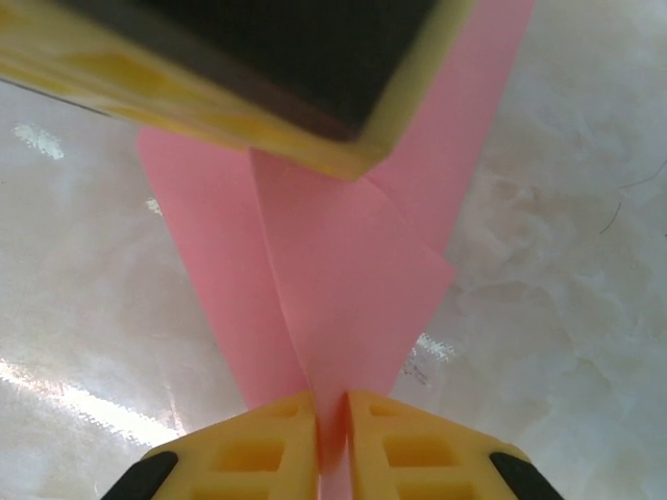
The spot at pixel (x=483, y=36) — depth? A rough figure will do.
=> roughly 14 centimeters
Guess how far the paper located at (x=343, y=293) is from the lens. A rough figure will do.
=> roughly 13 centimeters
For the spot at pixel (x=658, y=357) and the spot at pixel (x=127, y=223), whose distance to the camera is larger?
=> the spot at pixel (x=658, y=357)
What is the depth value of the spot at pixel (x=141, y=199)? A rough figure will do.
=> roughly 12 centimeters
Between the spot at pixel (x=127, y=223) and the spot at pixel (x=24, y=457), what's the distance? A rough figure will do.
=> roughly 7 centimeters
